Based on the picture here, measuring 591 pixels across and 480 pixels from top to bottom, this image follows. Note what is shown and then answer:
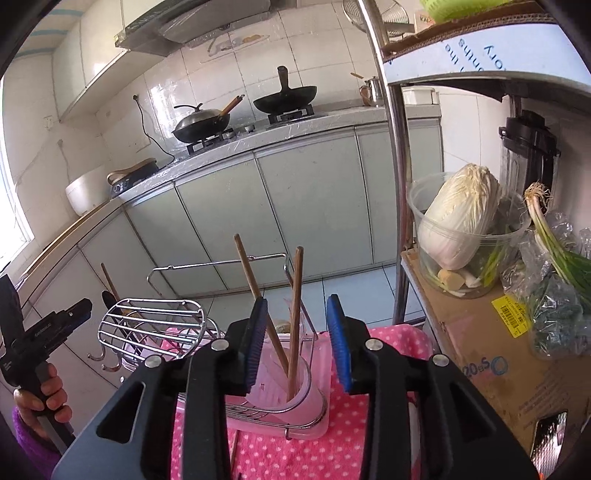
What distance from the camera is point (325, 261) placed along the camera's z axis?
1.107 metres

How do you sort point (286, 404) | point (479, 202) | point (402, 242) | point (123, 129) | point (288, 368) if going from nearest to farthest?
point (286, 404) → point (288, 368) → point (479, 202) → point (402, 242) → point (123, 129)

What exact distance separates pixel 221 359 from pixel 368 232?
1006 mm

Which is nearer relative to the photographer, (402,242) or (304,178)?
(402,242)

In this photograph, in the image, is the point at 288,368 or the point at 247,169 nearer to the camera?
the point at 288,368

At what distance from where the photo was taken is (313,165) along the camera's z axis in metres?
0.843

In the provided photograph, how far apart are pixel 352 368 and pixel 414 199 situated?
1.230 ft

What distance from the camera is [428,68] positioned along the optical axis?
6.61 inches

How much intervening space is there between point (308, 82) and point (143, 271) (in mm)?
1430

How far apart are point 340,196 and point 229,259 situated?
613mm

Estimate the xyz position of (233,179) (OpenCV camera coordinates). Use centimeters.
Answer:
(-25.4, -26.2, 88.0)

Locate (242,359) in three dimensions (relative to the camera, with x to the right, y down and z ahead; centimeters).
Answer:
(-2.0, 4.3, 7.5)

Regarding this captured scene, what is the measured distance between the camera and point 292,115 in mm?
981

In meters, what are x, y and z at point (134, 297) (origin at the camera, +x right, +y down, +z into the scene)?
(-0.826, 0.276, 0.927)

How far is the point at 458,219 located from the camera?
285mm

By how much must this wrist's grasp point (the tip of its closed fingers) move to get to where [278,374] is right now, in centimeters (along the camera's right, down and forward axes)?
(-1.7, 7.9, 4.7)

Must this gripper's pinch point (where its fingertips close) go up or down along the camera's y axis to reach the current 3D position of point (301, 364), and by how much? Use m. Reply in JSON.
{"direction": "down", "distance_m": 0.069}

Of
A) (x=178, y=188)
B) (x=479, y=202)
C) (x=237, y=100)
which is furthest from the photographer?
(x=178, y=188)

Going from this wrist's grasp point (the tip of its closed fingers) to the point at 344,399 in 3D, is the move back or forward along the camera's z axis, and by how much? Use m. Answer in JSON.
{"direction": "forward", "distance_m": 0.140}

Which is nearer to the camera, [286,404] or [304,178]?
[286,404]

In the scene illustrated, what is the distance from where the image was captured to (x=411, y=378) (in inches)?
2.52

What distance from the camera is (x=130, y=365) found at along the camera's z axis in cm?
21.1

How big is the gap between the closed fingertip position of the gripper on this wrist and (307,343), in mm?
236

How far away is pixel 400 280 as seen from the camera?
534 millimetres

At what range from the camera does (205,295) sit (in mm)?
1278

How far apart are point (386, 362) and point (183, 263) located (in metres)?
1.251

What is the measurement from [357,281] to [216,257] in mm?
726
